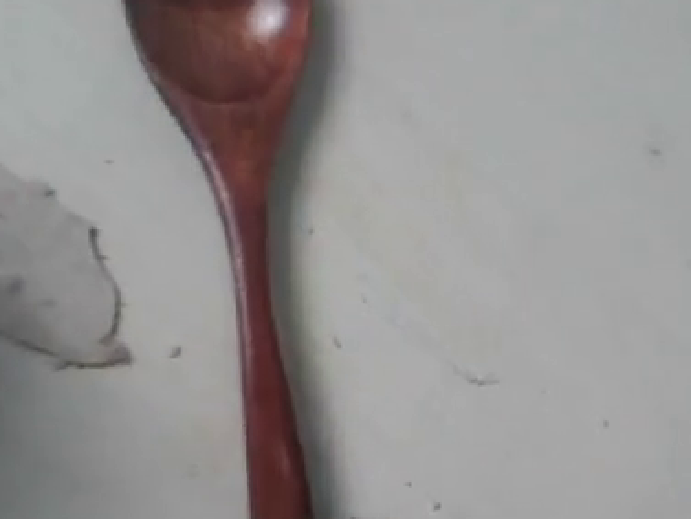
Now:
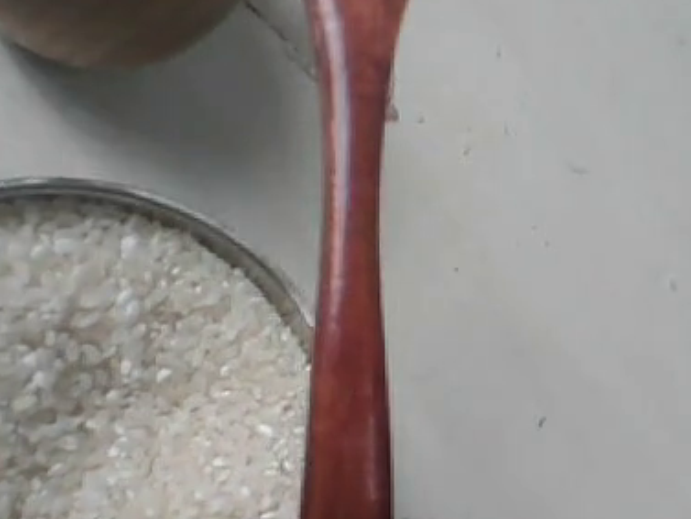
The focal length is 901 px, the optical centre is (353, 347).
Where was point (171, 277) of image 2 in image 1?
out of view
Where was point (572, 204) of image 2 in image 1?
[481, 432]
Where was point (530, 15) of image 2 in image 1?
[363, 156]
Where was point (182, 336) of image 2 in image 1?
out of view
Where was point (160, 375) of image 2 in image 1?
out of view
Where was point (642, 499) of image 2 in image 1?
out of view
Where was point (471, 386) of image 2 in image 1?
out of view
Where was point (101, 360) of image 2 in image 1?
out of view
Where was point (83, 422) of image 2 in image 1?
out of view
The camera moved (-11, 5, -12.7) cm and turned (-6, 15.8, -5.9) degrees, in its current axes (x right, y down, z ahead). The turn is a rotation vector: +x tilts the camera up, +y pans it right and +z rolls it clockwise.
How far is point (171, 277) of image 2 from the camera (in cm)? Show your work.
In image 1: out of view, so can't triangulate
Depth ≈ 20.6 cm
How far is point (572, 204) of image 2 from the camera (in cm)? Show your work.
In image 1: (481, 432)
Lens distortion: small
With the camera's turn undone = (481, 432) rotated by (6, -15.8, 5.9) degrees = (227, 337)
Shift in x = 227 - 572 = -345 px
Pixels from centre = 227 - 353 = -126 px
Depth = (focal length × move right - pixels from centre × move ahead) / shift = (901 × (-11) - (-126) × (-12.7)) / (-345) = (-9911 - 1600.2) / (-345) = -11511.2 / (-345) = 33.4 cm
